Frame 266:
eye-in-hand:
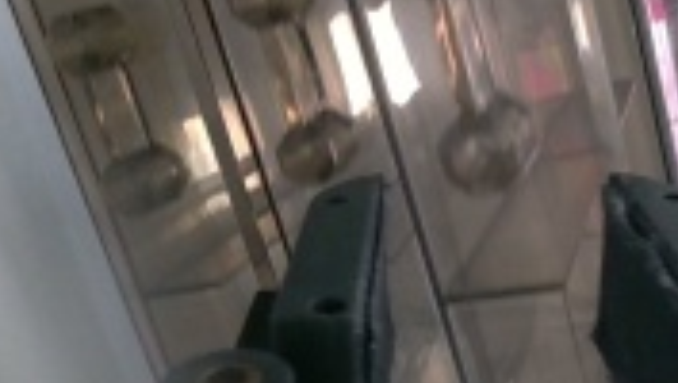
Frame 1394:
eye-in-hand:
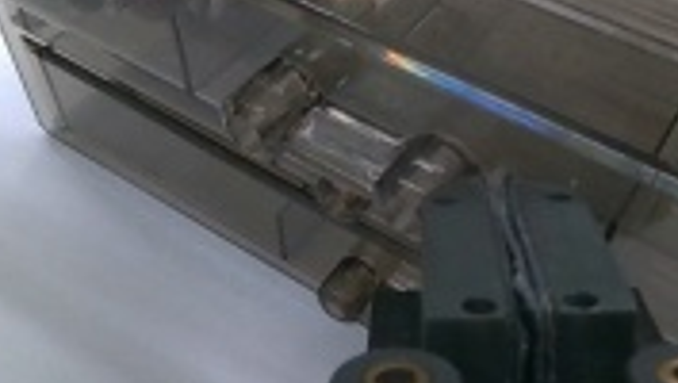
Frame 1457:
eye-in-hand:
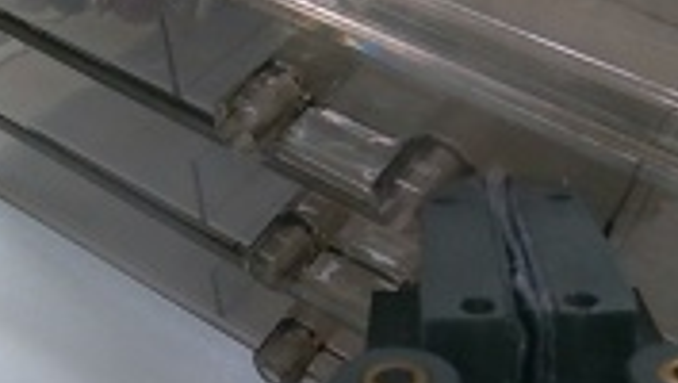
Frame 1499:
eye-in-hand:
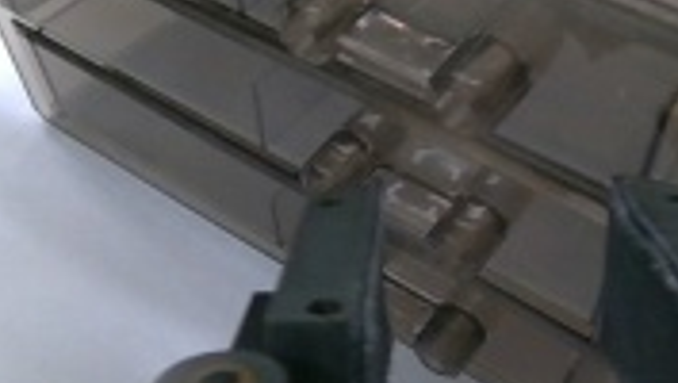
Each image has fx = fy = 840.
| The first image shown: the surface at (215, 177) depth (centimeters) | 14.7 |
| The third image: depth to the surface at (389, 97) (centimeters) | 9.2 |
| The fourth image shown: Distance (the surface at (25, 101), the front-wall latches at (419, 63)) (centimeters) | 15.1 |
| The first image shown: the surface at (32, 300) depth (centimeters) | 14.7 |
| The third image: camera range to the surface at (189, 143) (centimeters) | 14.3 |
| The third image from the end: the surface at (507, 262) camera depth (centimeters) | 7.9 |
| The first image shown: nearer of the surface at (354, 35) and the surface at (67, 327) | surface at (354, 35) |
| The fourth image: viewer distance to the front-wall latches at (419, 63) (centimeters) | 11.1 |
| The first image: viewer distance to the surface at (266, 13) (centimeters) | 13.4 |
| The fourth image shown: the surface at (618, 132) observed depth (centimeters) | 9.2 |
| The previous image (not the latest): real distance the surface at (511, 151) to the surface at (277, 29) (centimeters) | 3.0 |
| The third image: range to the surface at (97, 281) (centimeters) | 19.8 |
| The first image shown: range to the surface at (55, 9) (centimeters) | 14.7 |
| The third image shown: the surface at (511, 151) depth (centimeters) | 8.9 |
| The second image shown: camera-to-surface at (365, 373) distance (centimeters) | 6.8 |
